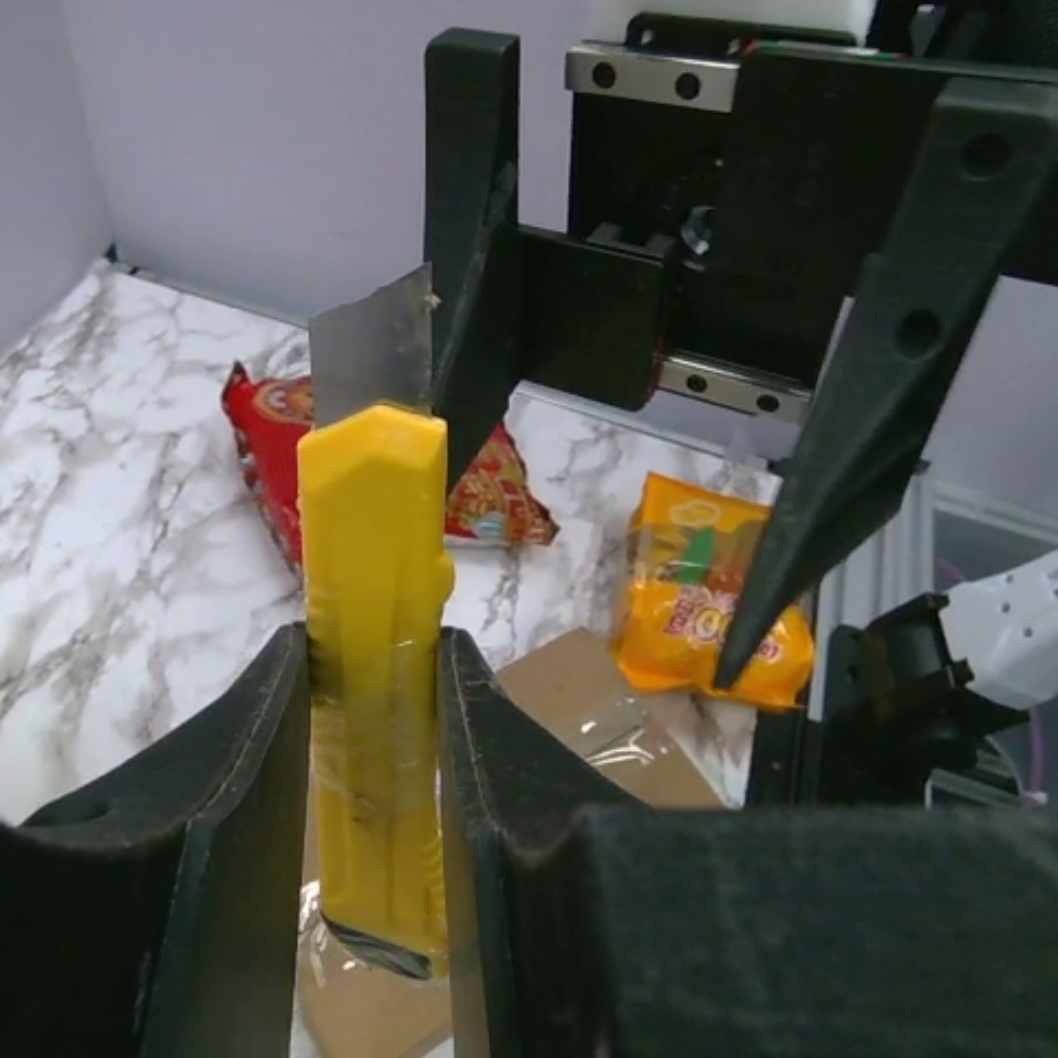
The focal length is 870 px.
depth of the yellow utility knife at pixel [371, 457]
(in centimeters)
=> about 12.2cm
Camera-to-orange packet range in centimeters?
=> about 62.8cm
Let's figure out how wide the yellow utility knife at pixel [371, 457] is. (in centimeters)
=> about 2.1cm
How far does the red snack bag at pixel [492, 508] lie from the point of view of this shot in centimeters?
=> about 65.9cm
